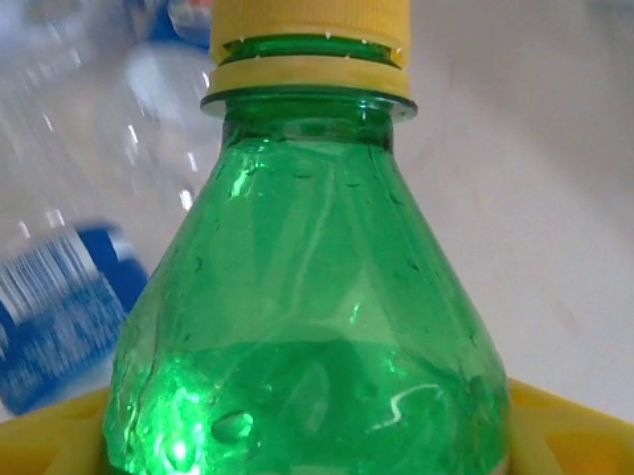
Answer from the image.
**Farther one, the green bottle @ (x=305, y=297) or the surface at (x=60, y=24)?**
The surface at (x=60, y=24)

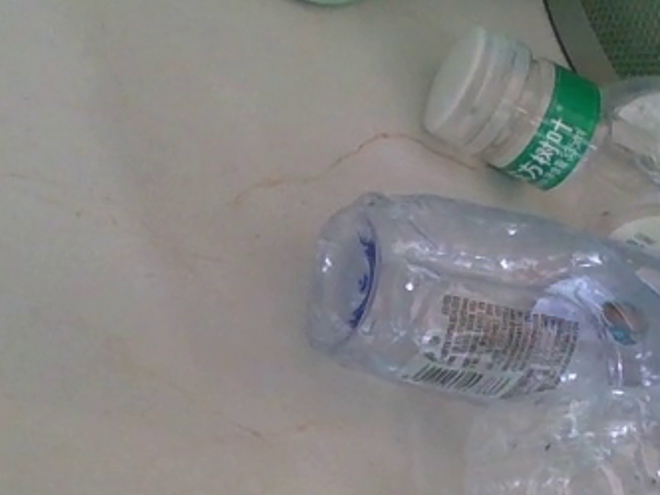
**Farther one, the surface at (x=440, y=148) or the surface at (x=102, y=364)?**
The surface at (x=440, y=148)

